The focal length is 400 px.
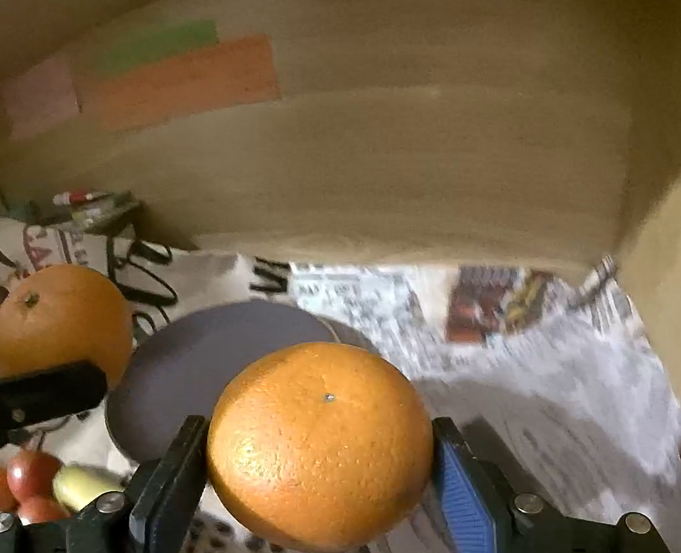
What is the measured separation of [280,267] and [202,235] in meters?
0.10

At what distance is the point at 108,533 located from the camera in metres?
0.06

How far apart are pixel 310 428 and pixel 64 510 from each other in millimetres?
217

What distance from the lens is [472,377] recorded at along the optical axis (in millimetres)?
298

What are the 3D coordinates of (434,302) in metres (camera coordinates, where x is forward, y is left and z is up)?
(0.376, -0.091, -0.024)

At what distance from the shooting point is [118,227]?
38.6 centimetres

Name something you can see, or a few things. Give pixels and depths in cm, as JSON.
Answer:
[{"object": "grey plate", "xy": [212, 364], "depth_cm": 31.9}]

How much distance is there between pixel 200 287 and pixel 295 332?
0.12 m

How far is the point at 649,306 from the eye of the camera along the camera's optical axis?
246mm

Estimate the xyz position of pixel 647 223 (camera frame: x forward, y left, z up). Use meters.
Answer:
(0.252, -0.248, 0.052)

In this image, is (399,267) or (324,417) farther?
(399,267)

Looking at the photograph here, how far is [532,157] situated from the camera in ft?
1.01

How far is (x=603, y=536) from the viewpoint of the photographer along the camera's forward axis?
57mm

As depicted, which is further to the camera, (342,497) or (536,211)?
(536,211)

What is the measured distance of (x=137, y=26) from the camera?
299 millimetres

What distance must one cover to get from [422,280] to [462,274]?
0.04 m

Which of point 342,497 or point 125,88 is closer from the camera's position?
point 342,497

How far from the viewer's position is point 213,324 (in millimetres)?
355
